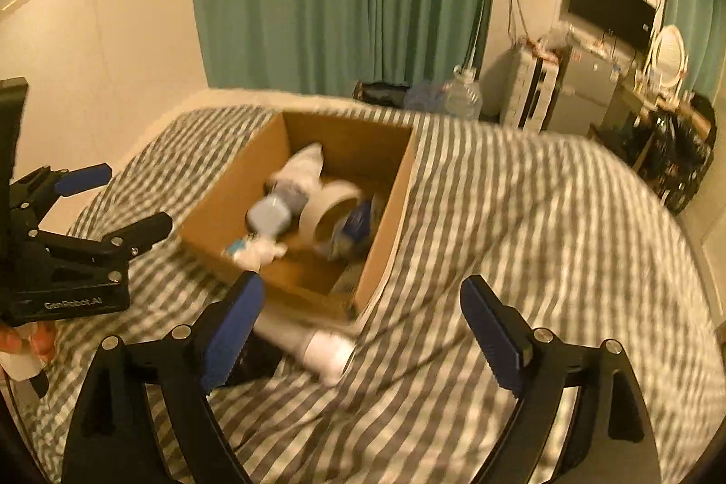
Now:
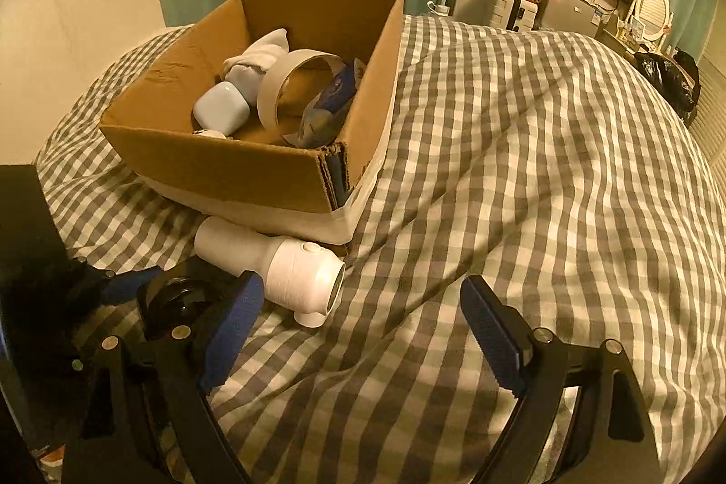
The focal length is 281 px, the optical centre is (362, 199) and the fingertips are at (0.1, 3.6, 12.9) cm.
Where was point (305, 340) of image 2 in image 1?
[326, 392]
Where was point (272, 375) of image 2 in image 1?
[304, 412]
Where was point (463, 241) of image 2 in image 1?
[435, 340]
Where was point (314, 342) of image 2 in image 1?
[331, 394]
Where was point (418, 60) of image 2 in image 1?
[429, 175]
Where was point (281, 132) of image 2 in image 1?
[316, 239]
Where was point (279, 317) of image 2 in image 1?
[308, 375]
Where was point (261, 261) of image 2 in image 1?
[300, 342]
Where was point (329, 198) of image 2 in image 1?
[347, 317]
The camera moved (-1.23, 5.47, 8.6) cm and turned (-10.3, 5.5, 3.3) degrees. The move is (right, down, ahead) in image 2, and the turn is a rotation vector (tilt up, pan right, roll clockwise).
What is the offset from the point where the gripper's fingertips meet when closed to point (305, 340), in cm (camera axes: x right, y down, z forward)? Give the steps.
In image 1: (326, 392)
Lens distortion: too large to triangulate
Depth by eye ≈ 15.6 cm
Right of the camera ≈ -3.5 cm
Down from the camera ≈ 8.7 cm
Offset = (right, down, depth) − fingertips = (-3.5, 8.7, 15.6) − (0.1, 3.6, 12.9) = (-3.6, 5.1, 2.7) cm
Would the fingertips close on that exact spot? no
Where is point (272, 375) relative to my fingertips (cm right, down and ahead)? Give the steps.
In image 1: (304, 412)
Lens distortion: too large to triangulate
Depth by eye ≈ 12.8 cm
Right of the camera ≈ -5.0 cm
Down from the camera ≈ 9.8 cm
Offset = (right, down, depth) − fingertips = (-5.0, 9.8, 12.8) − (0.1, 3.6, 12.9) = (-5.1, 6.2, -0.1) cm
Would the fingertips close on that exact spot? no
